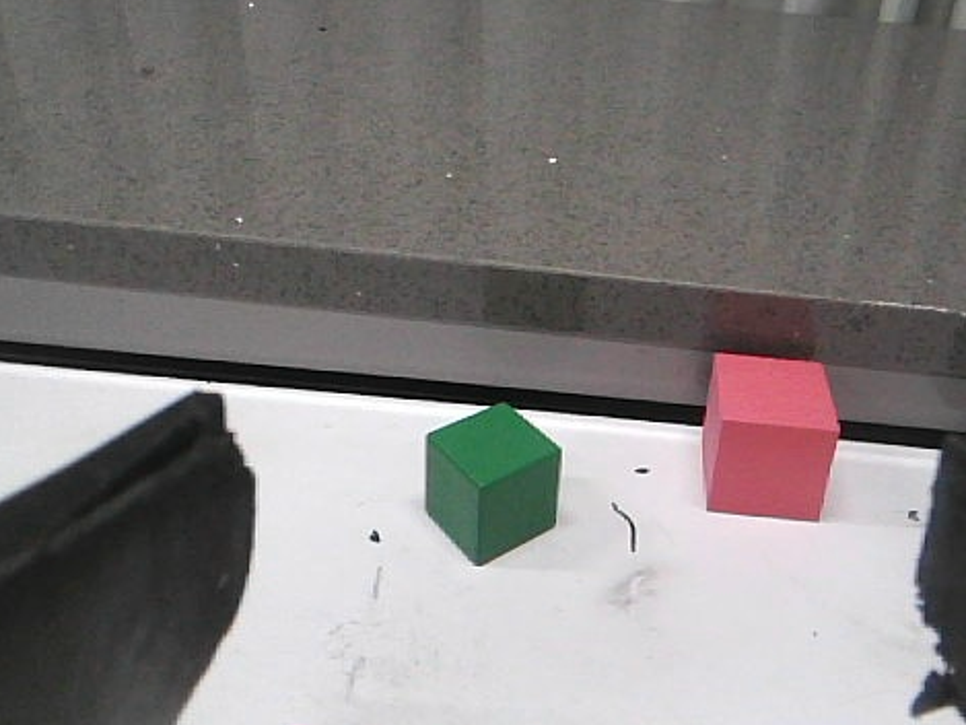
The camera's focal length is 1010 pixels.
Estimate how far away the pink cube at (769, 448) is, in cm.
52.5
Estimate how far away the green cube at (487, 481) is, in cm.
51.9
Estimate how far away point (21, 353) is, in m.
0.595
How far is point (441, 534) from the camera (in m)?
0.497
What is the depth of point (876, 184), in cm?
69.5
